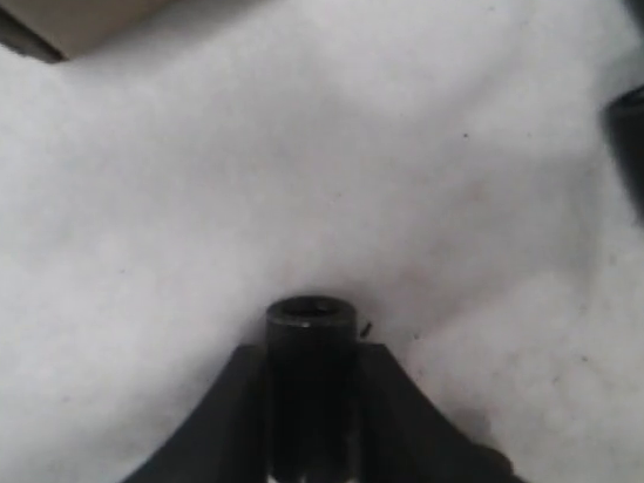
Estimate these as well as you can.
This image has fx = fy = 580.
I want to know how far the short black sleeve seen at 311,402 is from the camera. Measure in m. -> 0.106
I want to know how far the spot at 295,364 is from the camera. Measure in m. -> 0.106
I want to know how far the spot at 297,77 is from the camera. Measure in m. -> 0.122
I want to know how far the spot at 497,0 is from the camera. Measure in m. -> 0.131
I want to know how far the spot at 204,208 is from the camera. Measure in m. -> 0.121
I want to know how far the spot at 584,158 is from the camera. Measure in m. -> 0.142
